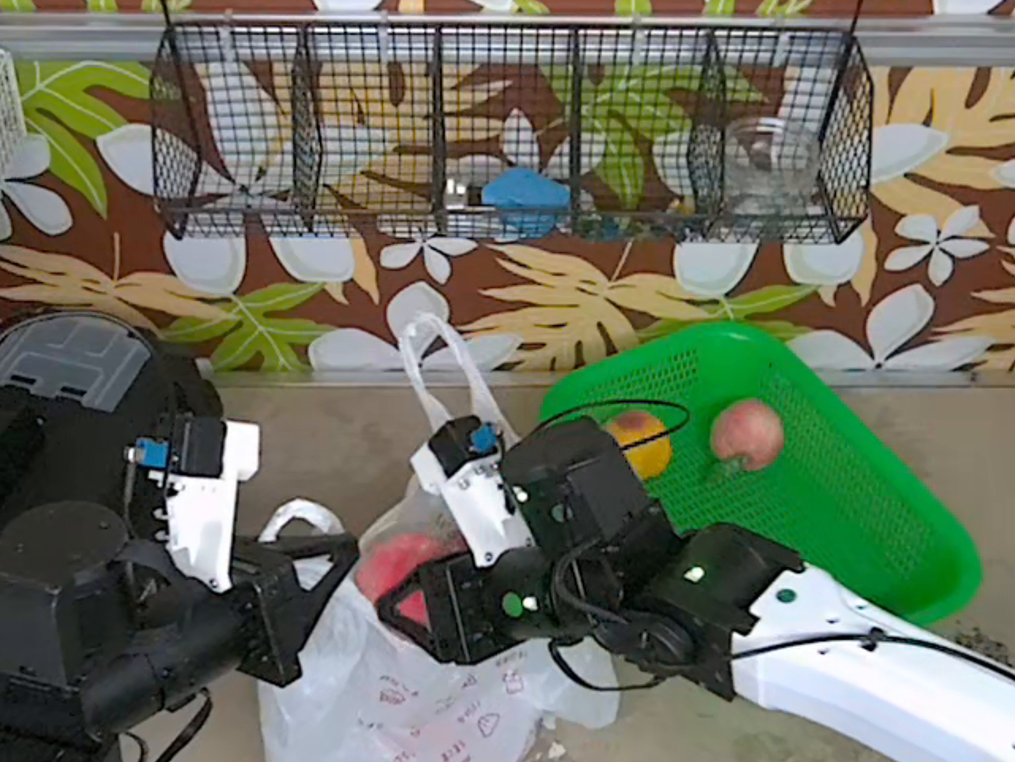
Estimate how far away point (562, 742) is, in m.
0.967
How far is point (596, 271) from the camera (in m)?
1.169
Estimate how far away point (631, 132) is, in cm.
102.3
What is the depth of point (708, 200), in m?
0.982
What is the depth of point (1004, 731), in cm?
50.0
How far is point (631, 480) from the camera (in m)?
0.626
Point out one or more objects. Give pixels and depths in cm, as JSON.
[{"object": "black toolbox", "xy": [64, 404], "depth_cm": 96.9}, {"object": "blue object in basket", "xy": [526, 201], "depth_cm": 96.2}, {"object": "black wire basket", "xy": [372, 110], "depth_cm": 98.7}]
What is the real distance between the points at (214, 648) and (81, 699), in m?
0.090
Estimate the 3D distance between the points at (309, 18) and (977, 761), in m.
0.761
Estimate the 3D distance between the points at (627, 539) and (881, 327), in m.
0.714
